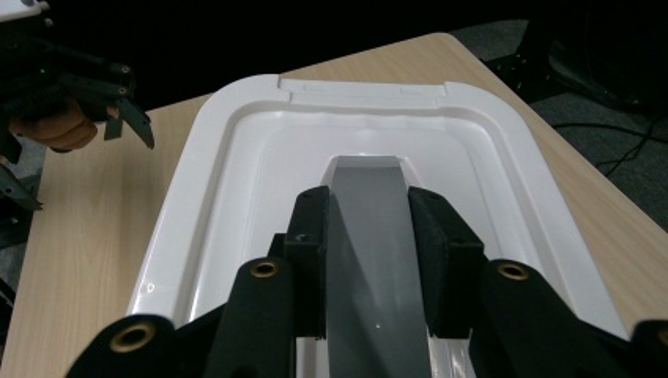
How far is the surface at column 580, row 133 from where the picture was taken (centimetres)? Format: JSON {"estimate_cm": 133.1}
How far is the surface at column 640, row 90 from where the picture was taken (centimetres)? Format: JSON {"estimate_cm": 129.9}
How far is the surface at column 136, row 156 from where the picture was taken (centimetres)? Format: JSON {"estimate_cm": 43.0}
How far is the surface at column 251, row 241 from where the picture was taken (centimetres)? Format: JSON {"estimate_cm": 11.4}
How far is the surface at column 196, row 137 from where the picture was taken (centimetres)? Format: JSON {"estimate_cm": 15.8}
